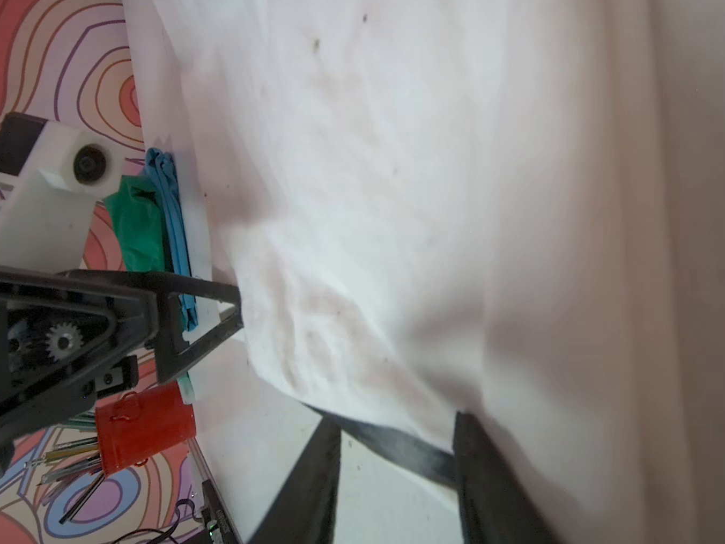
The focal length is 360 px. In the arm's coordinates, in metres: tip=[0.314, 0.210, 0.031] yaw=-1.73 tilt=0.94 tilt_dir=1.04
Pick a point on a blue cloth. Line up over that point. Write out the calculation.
Blue cloth: at (161, 173)
Going straight down, the gripper lands at: (436, 407)
Error right in the image ≈ -0.405 m
Error up in the image ≈ 0.054 m
Image right, in the arm's axes = (cos(yaw), sin(yaw)) = (cos(-1.73), sin(-1.73)) = (-0.159, -0.987)
Image up, in the arm's axes = (-sin(yaw), cos(yaw)) = (0.987, -0.159)
Move = error right × image right + error up × image up = -0.405 × (-0.159, -0.987) + 0.054 × (0.987, -0.159) = (0.118, 0.391) m
Target = tip + move = (0.314, 0.210) + (0.118, 0.391) = (0.432, 0.601) m
Length of the move = √(0.118² + 0.391²) = 0.408 m
Lined up before the move (within 0.02 m)? 0.408 ≥ 0.02, so no
